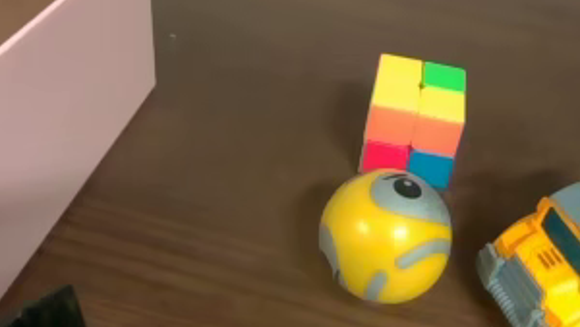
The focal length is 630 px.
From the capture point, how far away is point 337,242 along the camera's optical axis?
0.870 ft

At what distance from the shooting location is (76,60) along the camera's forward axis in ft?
0.953

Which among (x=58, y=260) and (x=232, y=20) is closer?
(x=58, y=260)

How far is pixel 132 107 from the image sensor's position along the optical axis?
0.369m

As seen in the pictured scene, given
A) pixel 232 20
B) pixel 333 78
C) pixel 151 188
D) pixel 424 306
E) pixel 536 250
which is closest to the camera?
pixel 536 250

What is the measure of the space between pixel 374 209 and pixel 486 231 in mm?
95

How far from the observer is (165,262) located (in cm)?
30.1

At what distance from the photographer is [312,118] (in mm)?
380

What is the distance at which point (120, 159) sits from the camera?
0.347 metres

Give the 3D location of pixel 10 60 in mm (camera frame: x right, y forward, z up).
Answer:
(-100, 242, 38)

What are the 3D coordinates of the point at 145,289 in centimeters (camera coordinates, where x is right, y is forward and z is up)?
(-6.0, 29.0, -5.3)

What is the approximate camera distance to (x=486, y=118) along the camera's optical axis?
15.40 inches

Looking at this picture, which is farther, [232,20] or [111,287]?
[232,20]

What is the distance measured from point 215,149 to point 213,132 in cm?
1.5

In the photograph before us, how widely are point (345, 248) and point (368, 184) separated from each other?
0.028 m

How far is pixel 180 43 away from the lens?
0.431m

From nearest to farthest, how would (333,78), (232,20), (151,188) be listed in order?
(151,188) → (333,78) → (232,20)

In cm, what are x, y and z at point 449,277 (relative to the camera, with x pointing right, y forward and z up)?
(7.7, 30.0, -5.4)

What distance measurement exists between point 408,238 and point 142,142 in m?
0.170

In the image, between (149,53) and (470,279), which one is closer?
(470,279)

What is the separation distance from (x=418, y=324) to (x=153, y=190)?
14.6 centimetres

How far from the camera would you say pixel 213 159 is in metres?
0.351

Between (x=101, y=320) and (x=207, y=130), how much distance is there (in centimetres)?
12.4
